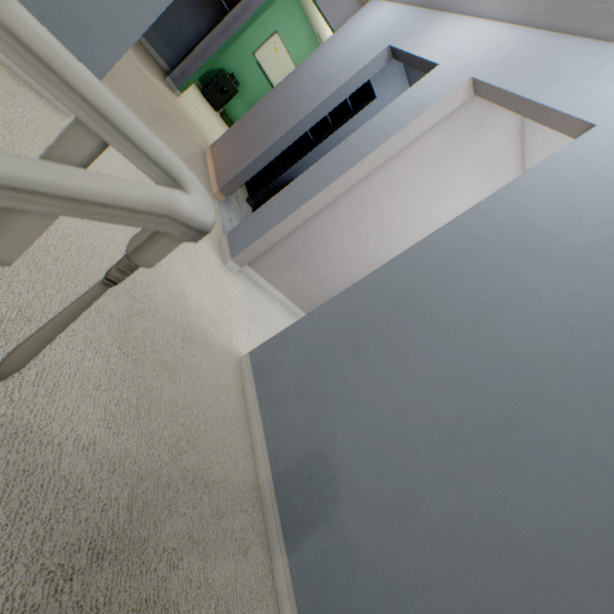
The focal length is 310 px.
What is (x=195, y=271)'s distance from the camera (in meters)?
2.03

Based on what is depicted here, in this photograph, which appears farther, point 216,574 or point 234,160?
point 234,160

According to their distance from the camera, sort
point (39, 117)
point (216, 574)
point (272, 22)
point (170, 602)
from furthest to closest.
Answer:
point (272, 22) → point (39, 117) → point (216, 574) → point (170, 602)

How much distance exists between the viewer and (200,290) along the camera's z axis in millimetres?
1952

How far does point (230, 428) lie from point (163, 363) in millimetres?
446

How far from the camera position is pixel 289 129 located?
9.74 ft

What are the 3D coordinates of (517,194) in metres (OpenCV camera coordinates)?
(0.97, -0.52, 1.41)

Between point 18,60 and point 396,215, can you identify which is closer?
point 18,60

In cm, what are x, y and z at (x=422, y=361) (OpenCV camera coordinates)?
(49, 23, 129)

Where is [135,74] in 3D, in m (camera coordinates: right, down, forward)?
(-1.83, -2.49, 3.28)

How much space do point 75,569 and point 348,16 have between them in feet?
17.0

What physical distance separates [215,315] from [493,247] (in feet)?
5.08

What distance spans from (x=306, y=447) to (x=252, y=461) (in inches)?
11.5

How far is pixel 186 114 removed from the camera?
4.18m

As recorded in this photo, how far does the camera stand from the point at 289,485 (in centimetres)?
135

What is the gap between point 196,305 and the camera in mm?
1810

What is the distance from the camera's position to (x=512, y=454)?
100cm

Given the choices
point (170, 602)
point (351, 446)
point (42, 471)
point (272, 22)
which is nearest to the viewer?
point (42, 471)

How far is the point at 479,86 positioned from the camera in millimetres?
1924

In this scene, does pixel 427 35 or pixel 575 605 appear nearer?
pixel 575 605

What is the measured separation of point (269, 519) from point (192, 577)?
1.40 ft

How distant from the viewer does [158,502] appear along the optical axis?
3.27 feet

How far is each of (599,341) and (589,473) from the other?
42 cm
